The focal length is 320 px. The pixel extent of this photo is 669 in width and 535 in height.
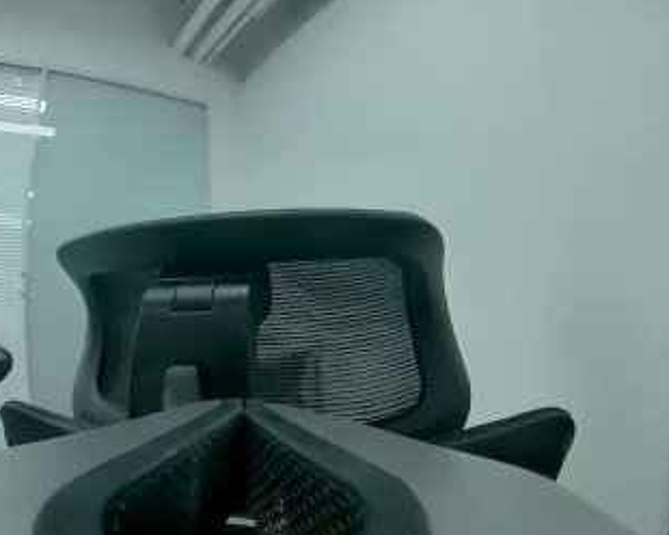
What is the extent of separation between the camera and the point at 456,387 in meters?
0.246

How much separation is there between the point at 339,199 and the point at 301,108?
0.640 meters

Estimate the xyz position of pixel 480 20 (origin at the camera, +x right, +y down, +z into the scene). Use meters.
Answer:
(0.613, -0.914, 1.058)

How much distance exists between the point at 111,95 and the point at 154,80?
325 mm

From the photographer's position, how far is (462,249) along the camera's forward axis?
1.196 metres

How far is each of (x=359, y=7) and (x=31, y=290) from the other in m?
2.220

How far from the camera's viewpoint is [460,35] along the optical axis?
1.120 meters

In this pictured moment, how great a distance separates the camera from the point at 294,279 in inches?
7.41

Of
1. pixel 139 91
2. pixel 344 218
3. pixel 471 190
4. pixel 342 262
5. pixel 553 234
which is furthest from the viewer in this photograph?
pixel 139 91

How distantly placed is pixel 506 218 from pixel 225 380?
1.159 m

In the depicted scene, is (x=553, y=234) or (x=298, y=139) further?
(x=298, y=139)

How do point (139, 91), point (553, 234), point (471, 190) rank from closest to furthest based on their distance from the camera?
point (553, 234), point (471, 190), point (139, 91)

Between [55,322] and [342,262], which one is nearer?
[342,262]

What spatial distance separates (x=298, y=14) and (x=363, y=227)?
2.232 m

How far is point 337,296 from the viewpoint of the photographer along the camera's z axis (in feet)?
0.663

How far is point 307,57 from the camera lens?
5.568ft

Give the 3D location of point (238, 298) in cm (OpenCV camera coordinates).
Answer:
(-4.4, 1.5, 14.7)

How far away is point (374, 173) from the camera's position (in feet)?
4.750

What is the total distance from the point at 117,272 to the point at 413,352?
0.702 feet

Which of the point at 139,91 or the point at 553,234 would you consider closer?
the point at 553,234

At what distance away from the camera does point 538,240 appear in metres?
1.021

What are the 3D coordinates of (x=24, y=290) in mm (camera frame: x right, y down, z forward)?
(-1456, 150, 1118)

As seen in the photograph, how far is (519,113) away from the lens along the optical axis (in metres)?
1.024
